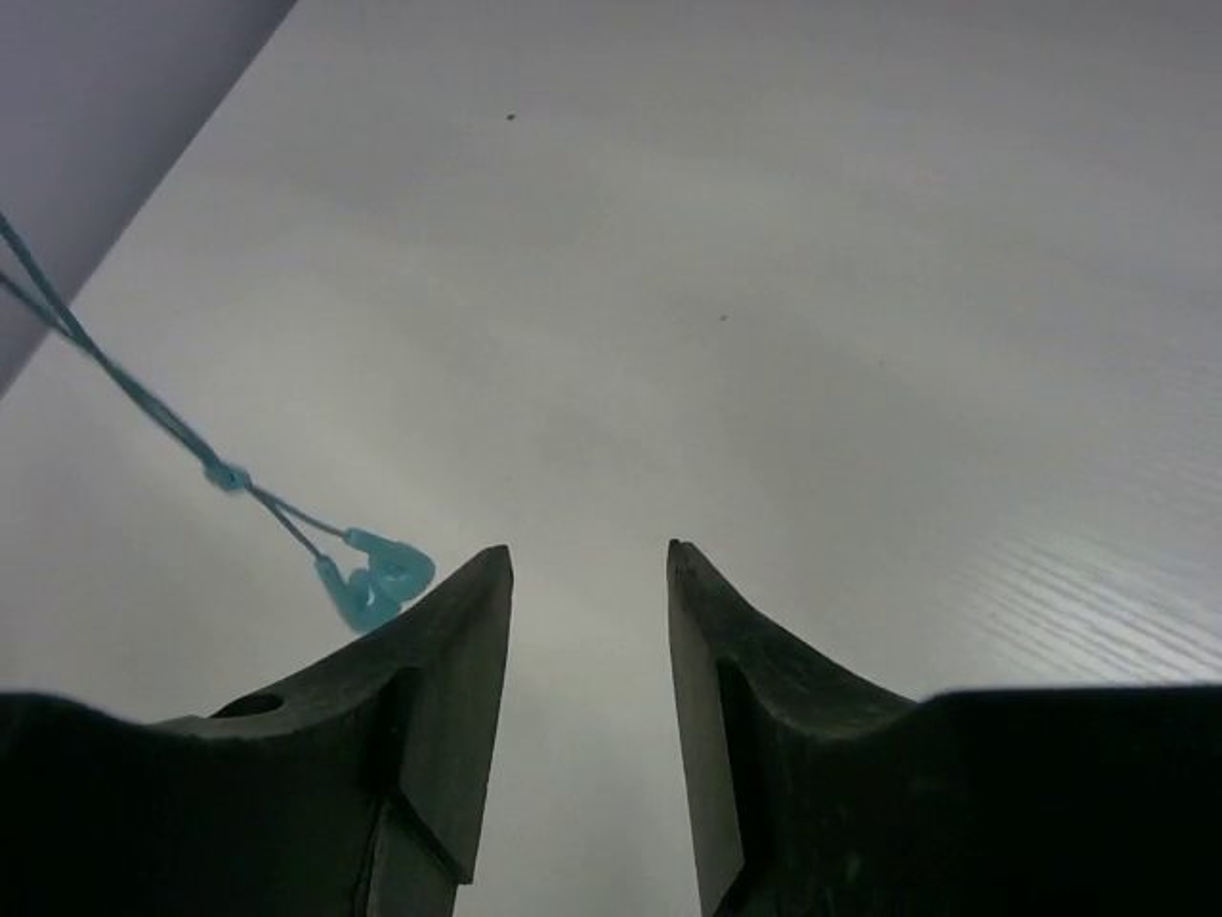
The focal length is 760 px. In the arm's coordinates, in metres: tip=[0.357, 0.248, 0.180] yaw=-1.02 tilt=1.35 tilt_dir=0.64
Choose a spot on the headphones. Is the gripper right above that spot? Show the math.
Headphones: at (396, 574)
Where the gripper would land: (755, 685)
Offset right in the image: about -0.164 m
Offset up in the image: about 0.063 m
Image right, in the arm's axes = (cos(yaw), sin(yaw)) = (cos(-1.02), sin(-1.02)) = (0.523, -0.852)
Image up, in the arm's axes = (-sin(yaw), cos(yaw)) = (0.852, 0.523)
Move = offset right * image right + offset up * image up = -0.164 * (0.523, -0.852) + 0.063 * (0.852, 0.523) = (-0.032, 0.173) m
New position = tip + move = (0.357, 0.248) + (-0.032, 0.173) = (0.325, 0.421) m
Distance to move = sqrt((-0.032)^2 + 0.173^2) = 0.176 m
Lined up (within 0.02 m)? 0.176 >= 0.02, so no
